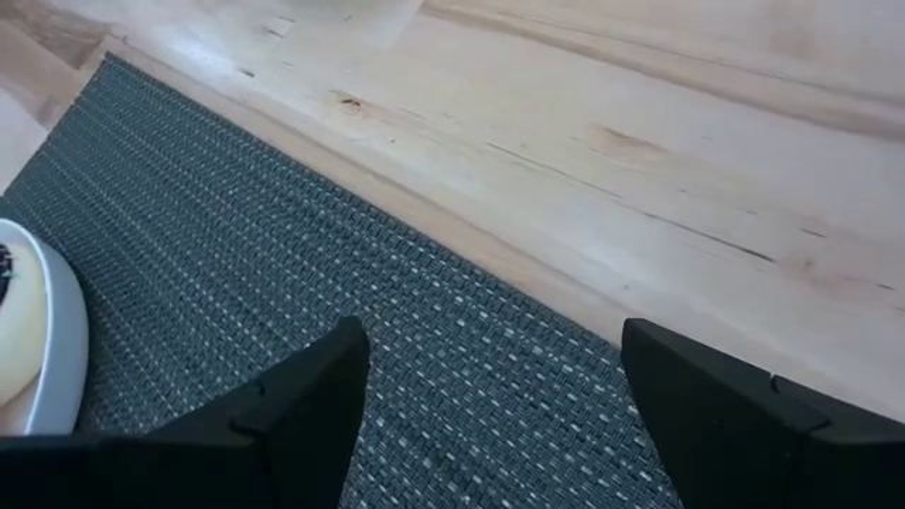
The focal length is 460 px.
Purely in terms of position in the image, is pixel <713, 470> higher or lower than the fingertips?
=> lower
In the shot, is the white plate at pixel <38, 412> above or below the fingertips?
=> below
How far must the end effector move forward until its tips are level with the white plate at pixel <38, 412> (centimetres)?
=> 4.7
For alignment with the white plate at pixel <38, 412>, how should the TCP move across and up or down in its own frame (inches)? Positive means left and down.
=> [6.7, 2.4]
